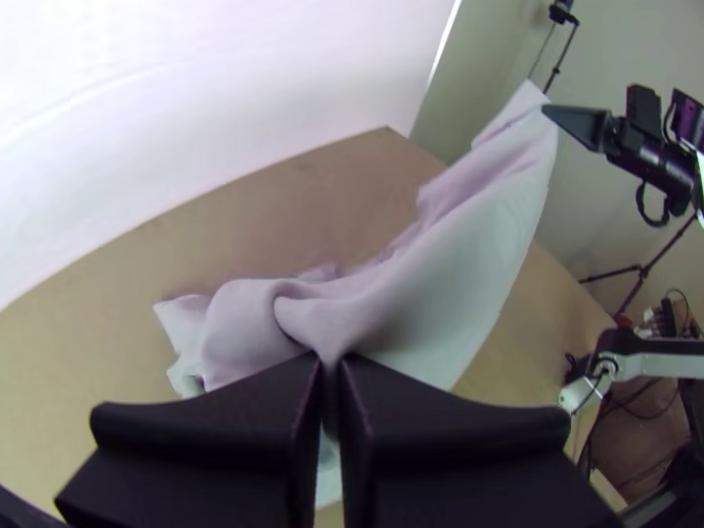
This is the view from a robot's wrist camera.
Checking: how far is point (147, 329) from my camera right now in inches? Answer in JSON. Answer: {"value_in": 14.3}
How much depth separates point (461, 463) from point (338, 268) in inches? Answer in JSON. Answer: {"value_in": 18.1}
So how far away from us is point (395, 213) in this picture in inches? Answer in JSON. Answer: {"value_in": 23.8}
Point (121, 245) nearer to the lens than point (356, 54)? Answer in JSON. Answer: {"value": true}
i need the depth for point (407, 134)
(Unit: inches) Answer in JSON. Answer: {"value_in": 40.5}
